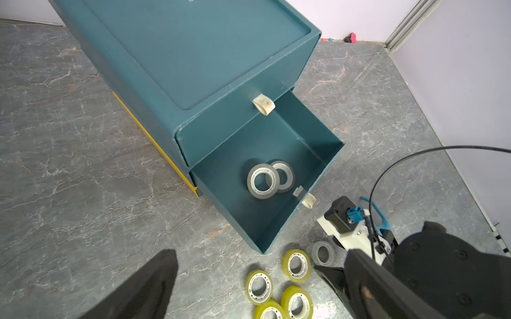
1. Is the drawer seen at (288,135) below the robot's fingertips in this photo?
no
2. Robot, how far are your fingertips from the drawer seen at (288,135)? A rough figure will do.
25 centimetres
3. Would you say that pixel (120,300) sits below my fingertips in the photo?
yes
